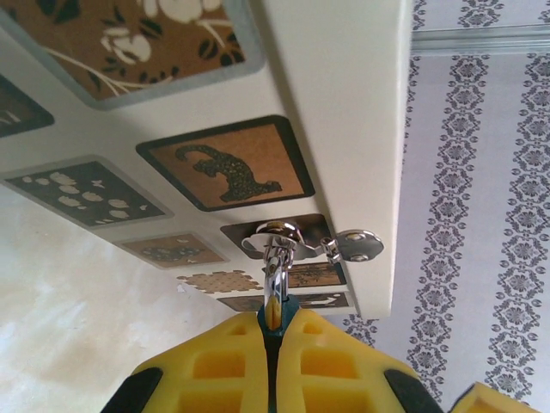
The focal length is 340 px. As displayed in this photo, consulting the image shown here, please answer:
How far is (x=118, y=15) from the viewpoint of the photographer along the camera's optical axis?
42 mm

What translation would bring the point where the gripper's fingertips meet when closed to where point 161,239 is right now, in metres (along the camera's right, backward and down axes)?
(-0.035, -0.015, -0.025)

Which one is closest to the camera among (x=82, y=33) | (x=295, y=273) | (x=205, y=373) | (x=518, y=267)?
(x=82, y=33)

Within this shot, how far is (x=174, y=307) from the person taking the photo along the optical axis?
222 mm

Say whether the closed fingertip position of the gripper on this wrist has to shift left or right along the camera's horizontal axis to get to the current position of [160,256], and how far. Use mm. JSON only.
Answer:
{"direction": "left", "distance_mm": 41}

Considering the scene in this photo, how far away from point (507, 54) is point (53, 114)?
2.855 feet

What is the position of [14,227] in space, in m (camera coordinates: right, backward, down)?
(-0.095, -0.124, 0.007)

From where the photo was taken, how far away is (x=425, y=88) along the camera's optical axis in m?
0.733

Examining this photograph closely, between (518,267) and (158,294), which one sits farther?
(518,267)

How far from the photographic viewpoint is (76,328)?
156 millimetres

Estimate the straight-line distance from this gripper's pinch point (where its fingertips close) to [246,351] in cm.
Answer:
2.4

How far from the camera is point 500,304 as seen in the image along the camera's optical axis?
0.619 metres

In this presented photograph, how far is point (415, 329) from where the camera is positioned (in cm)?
66.2

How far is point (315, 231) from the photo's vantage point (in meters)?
0.091

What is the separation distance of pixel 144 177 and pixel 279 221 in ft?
0.113

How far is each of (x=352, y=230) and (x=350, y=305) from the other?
84 millimetres

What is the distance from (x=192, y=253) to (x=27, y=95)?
2.90 inches

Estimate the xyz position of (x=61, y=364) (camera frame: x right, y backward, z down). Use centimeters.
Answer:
(-9.4, -15.1, 7.0)

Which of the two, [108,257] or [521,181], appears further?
[521,181]

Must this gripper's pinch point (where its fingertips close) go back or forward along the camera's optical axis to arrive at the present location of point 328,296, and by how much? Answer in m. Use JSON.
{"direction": "forward", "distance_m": 0.056}

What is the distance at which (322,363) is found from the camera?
0.072m

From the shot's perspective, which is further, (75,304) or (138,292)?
(138,292)

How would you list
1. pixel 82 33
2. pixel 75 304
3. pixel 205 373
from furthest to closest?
pixel 75 304
pixel 205 373
pixel 82 33

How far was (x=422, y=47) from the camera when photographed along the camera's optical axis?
73.6 cm

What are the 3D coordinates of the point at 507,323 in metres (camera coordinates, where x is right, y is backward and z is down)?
(0.435, -0.610, 0.208)

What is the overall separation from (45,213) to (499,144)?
2.530 feet

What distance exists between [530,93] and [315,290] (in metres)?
0.760
